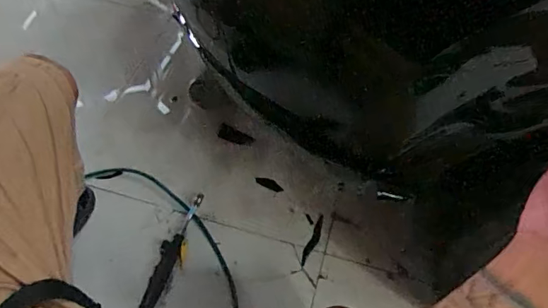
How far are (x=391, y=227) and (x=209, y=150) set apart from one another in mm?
435

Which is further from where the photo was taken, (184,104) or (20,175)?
(184,104)

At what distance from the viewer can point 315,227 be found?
3.041ft

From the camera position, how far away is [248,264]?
88.2cm

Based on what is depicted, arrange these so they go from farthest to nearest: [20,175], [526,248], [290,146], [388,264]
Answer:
[290,146] > [388,264] > [20,175] > [526,248]

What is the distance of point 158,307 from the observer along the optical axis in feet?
2.65

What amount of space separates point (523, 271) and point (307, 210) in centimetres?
65.8

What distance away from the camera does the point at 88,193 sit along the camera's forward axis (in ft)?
3.10

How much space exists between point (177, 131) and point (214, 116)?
9.8 centimetres

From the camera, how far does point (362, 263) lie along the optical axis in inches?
34.29

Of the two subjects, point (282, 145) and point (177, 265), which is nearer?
point (177, 265)

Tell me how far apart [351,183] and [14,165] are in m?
0.63

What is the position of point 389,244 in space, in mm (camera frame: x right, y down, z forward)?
(223, 176, 878)

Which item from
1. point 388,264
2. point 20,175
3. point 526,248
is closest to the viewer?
point 526,248

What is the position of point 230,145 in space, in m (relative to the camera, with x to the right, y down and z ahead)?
(-0.102, -0.021, 1.039)

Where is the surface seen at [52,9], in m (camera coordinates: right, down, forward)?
(-0.735, -0.480, 1.463)

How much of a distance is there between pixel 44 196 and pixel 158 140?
565mm

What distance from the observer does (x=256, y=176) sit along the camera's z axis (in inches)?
38.96

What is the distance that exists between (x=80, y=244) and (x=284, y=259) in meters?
0.41

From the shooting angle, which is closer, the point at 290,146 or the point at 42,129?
the point at 42,129

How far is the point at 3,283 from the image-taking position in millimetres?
468

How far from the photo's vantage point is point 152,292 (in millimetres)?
827

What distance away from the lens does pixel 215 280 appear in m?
0.83
